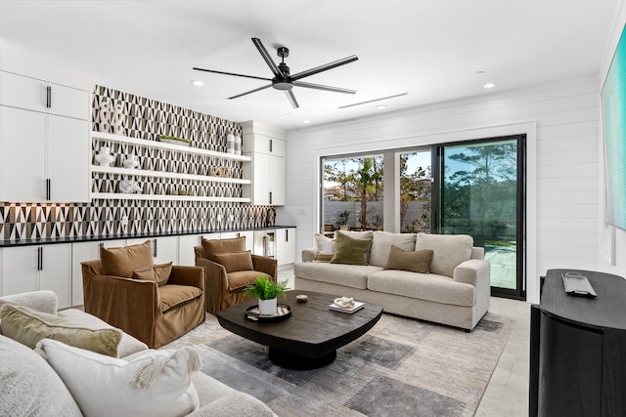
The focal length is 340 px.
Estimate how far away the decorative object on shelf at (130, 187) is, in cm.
483.2
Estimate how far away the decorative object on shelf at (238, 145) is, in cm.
633.6
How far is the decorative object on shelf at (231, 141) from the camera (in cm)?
621.5
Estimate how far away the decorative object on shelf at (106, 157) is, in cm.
446.1
